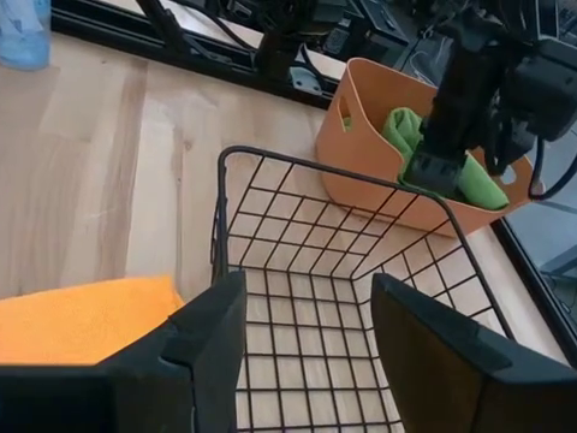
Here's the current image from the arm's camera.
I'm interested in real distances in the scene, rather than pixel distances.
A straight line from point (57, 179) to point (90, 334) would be 15.6 cm long.
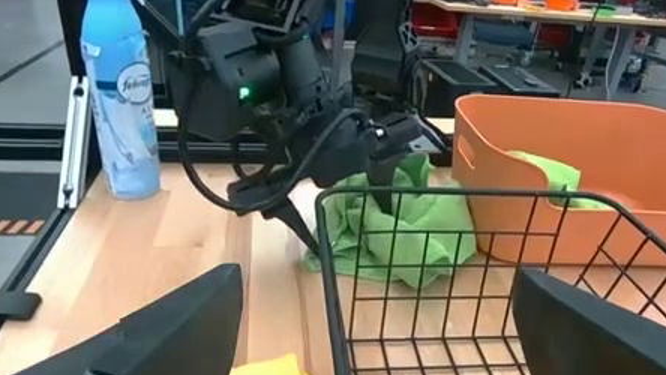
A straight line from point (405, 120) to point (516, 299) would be 34.9 cm long.
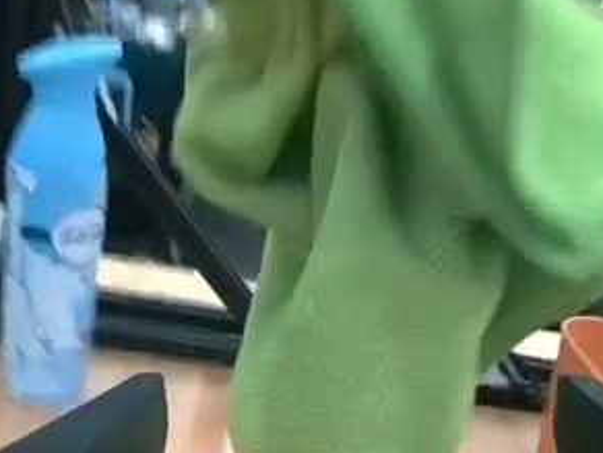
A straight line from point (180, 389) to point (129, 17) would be 211.4 cm long.
